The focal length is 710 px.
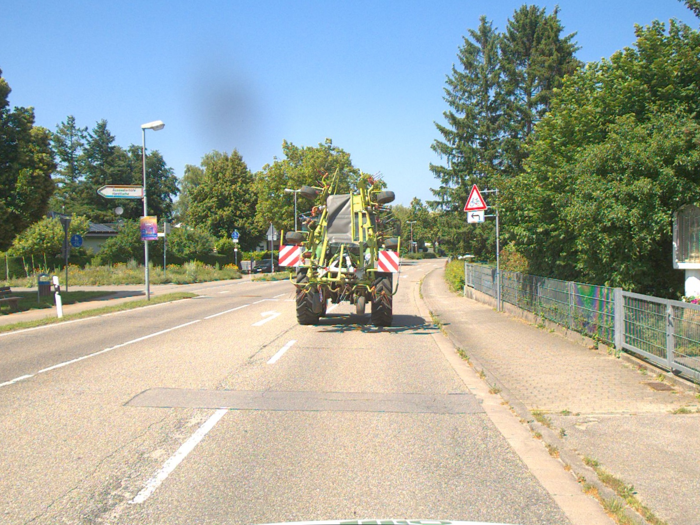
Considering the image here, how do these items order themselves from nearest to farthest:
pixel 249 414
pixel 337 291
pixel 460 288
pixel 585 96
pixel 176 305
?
pixel 249 414 < pixel 585 96 < pixel 337 291 < pixel 176 305 < pixel 460 288

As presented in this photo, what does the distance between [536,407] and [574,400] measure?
2.24ft

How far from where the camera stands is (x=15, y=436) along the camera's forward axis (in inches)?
246

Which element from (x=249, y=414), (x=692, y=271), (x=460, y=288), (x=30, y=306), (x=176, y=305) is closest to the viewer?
(x=249, y=414)

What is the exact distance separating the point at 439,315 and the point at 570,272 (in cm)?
573

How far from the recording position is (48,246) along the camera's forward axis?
5428 cm

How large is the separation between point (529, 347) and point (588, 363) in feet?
6.81

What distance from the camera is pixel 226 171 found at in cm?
7774

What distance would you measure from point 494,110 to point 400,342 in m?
44.9

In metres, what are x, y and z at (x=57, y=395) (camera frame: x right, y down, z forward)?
(-3.34, 1.45, 8.11)

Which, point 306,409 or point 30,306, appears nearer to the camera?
point 306,409

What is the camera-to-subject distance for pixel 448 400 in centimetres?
799

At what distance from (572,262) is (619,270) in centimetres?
267

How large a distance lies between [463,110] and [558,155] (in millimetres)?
41036

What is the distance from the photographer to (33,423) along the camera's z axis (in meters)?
6.77

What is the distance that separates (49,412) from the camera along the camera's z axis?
23.9 ft

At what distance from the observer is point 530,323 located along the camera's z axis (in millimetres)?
16058

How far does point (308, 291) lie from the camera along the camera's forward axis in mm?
15126

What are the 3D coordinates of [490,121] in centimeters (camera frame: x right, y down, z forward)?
(1076, -1031, 5406)

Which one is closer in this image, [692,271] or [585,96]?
[692,271]

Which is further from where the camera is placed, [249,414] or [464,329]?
[464,329]

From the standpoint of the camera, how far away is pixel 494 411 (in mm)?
7382

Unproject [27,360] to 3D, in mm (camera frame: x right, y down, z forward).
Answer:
(-4973, 1440, 10959)
